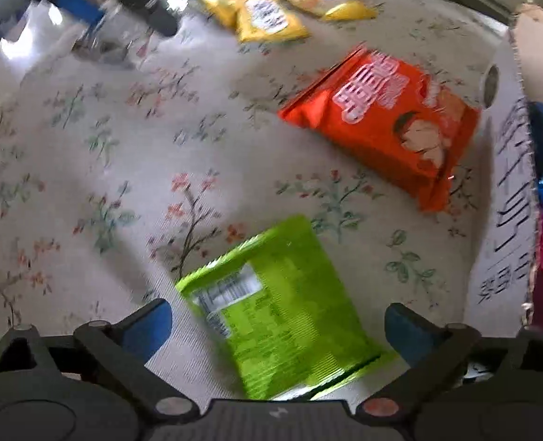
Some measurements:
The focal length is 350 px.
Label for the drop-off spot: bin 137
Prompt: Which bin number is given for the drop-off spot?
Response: The drop-off spot is bin 137.

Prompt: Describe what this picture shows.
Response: Several colourful small packets lie on a pale surface with a floral pattern, with dark gripper fingers at the bottom and the side of a floral-patterned container at the right.

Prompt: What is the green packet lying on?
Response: a floral-patterned surface

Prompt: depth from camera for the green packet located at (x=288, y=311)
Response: Roughly 0.156 meters.

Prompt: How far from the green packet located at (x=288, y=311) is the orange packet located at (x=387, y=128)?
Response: Roughly 0.109 meters.

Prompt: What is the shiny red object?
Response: a small sealed packet

